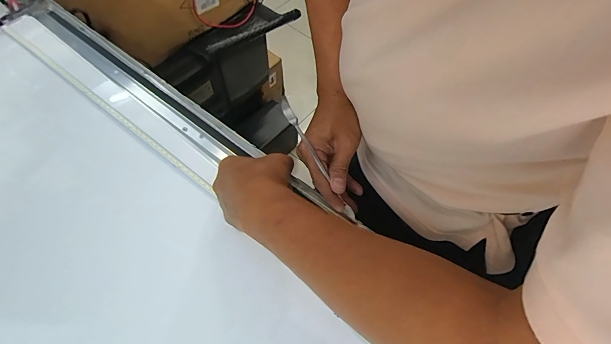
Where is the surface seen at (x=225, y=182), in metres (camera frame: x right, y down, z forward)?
(-0.079, 0.010, 0.351)

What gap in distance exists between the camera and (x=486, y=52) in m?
0.156

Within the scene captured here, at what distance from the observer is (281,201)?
28.2cm

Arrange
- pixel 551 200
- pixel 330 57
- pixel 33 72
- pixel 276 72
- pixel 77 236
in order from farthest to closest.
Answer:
pixel 77 236 → pixel 276 72 → pixel 33 72 → pixel 330 57 → pixel 551 200

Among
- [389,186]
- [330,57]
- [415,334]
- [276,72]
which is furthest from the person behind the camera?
[276,72]

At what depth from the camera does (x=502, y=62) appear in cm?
14.9

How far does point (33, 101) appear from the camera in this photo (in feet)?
2.886

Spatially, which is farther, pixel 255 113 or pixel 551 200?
pixel 255 113

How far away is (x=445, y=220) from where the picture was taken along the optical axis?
41.4 cm

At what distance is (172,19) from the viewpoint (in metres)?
0.747

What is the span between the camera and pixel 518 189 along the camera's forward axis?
0.915ft

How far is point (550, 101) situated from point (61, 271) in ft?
5.444

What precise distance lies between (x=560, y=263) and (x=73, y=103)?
1.142 m

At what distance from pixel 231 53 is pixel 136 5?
24.8 cm

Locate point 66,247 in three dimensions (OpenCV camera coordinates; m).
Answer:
(-0.877, 0.278, 1.349)

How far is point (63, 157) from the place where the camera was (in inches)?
43.69

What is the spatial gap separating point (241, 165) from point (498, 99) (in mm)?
257

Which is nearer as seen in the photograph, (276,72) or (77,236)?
(276,72)

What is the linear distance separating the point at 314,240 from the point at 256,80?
34.31 inches

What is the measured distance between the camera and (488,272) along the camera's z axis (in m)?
0.428

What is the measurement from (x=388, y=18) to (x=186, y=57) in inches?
27.99

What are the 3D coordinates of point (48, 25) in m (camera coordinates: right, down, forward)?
(-0.393, -0.226, 0.551)

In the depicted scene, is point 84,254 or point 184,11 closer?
point 184,11
